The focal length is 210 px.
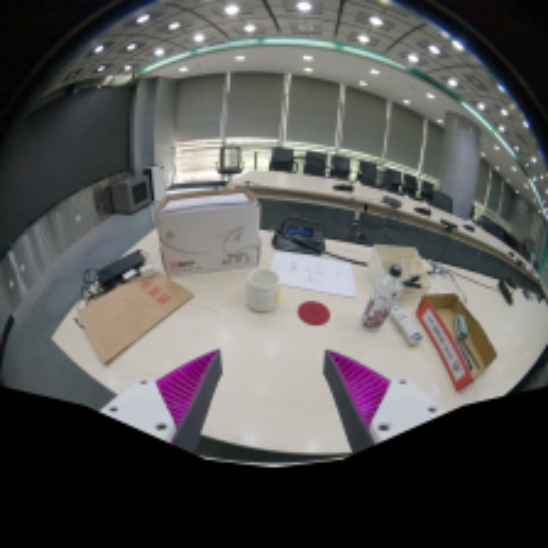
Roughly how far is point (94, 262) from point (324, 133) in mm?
5269

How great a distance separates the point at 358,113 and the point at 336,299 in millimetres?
5494

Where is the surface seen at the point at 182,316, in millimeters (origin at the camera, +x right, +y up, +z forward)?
(-247, -117, 521)

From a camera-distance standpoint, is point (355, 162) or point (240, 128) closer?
point (240, 128)

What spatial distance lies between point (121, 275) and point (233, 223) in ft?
1.46

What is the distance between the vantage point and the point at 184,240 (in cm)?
59.3

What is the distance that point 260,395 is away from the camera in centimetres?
37.3

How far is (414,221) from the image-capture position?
1.76 m

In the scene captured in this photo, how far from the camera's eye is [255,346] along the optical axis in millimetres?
473

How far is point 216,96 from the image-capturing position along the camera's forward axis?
3.59m

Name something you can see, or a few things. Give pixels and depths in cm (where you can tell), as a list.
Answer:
- red round disc (311, 311): 58.0 cm
- white boxy appliance (209, 231): 60.1 cm
- open cardboard box (456, 336)
- small white cup (262, 289): 52.1 cm

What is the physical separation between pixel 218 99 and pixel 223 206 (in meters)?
5.12

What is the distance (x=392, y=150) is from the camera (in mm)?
4329

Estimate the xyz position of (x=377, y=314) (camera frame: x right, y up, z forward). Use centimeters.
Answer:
(26.4, -10.7, 49.9)

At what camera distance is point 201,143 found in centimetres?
428.4

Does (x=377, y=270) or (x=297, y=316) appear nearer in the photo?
(x=297, y=316)

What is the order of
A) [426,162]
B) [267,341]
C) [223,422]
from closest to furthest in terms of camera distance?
1. [223,422]
2. [267,341]
3. [426,162]

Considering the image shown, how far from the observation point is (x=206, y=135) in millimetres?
4189
